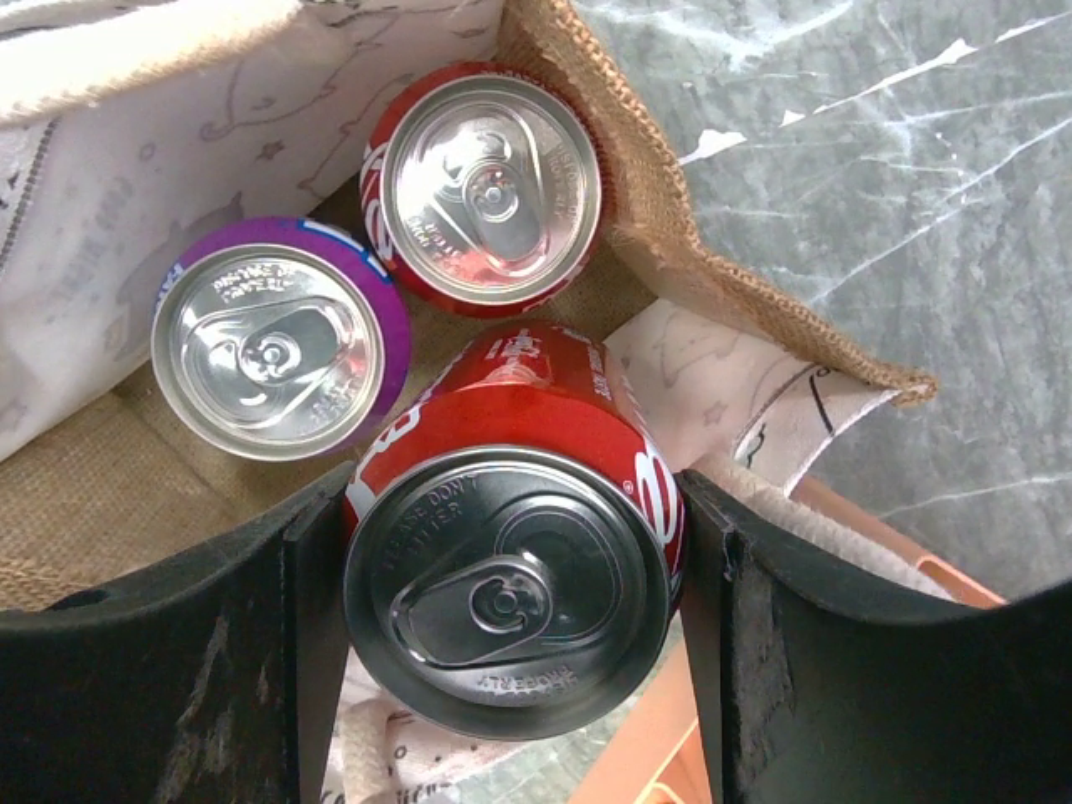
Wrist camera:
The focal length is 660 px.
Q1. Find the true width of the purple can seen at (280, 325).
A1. ~60 mm

